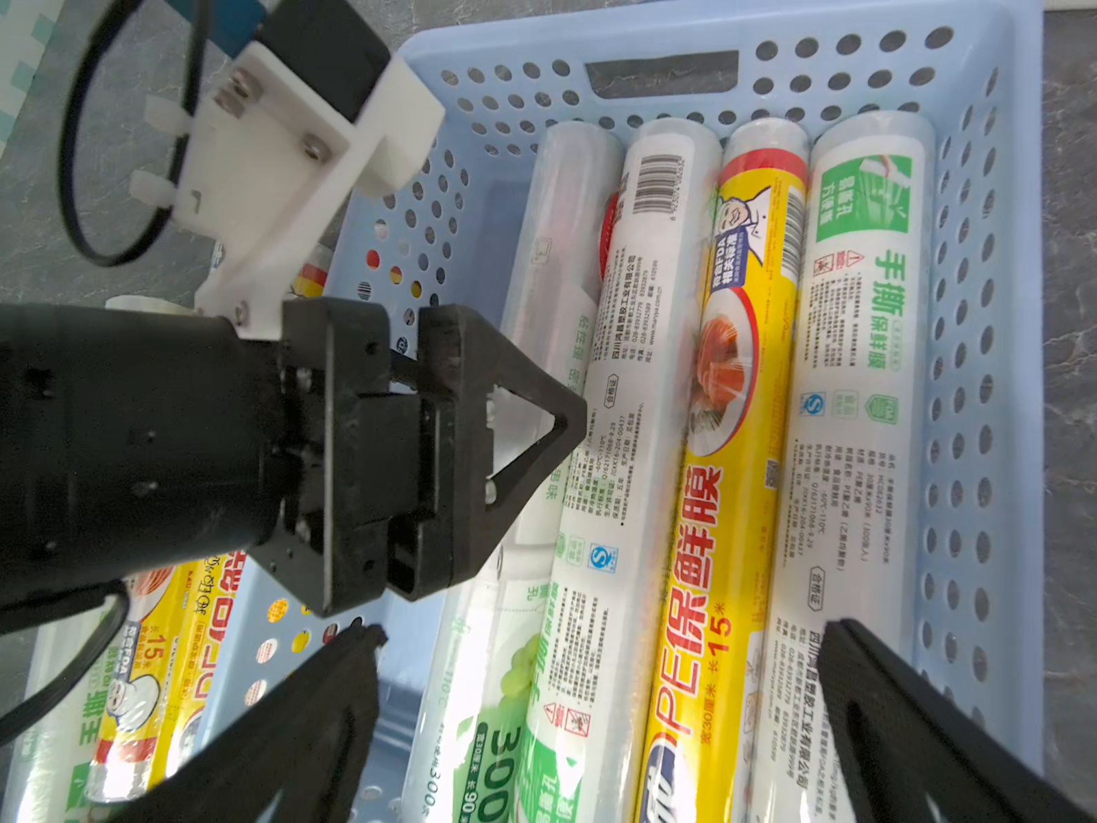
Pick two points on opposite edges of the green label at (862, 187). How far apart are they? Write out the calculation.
Actual size ≈ 3.0 cm
Edge pixels: (860, 158), (867, 229)
Size in pixels = √((867 - 860)² + (229 - 158)²) = 71 px
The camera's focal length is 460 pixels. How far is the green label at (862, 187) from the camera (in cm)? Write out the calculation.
Depth = focal length × actual size / size in pixels = 460 × 3.0 / 71 = 19.4 cm
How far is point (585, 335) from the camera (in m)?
0.217
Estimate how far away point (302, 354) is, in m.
0.107
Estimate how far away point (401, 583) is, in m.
0.114
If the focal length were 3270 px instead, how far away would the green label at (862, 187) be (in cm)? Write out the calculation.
Depth = focal length × actual size / size in pixels = 3270 × 3.0 / 71 = 138.2 cm
